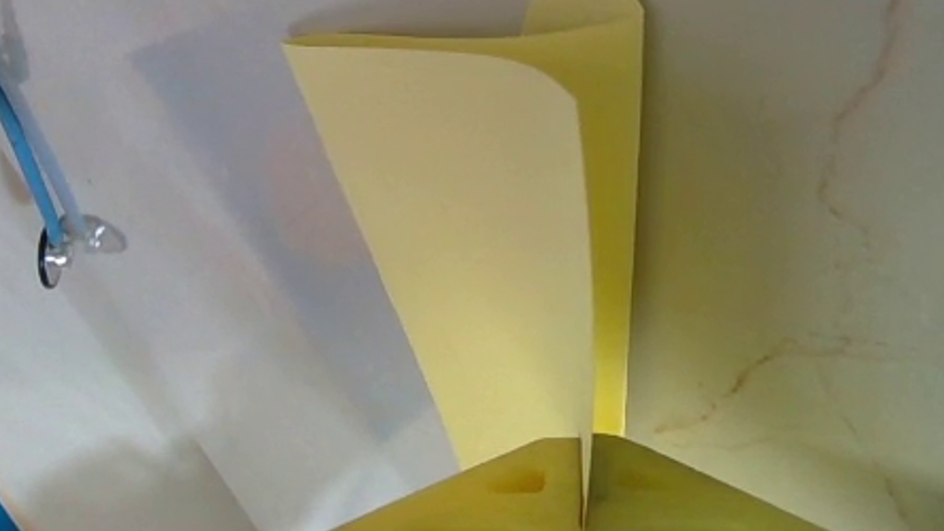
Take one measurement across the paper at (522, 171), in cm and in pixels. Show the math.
Real span ≈ 5.4 cm
Edges: (466, 39), (624, 405)
Apparent span = √((624 - 466)² + (405 - 39)²) = 399 px
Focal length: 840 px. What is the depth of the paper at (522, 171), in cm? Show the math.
Distance from the camera = focal length · real span / apparent span = 840 · 5.4 / 399 = 11.4 cm
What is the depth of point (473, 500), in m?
0.075
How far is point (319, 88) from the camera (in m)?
0.138
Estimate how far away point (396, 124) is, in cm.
12.5
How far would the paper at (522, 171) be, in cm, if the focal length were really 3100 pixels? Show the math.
Distance from the camera = focal length · real span / apparent span = 3100 · 5.4 / 399 = 42.0 cm
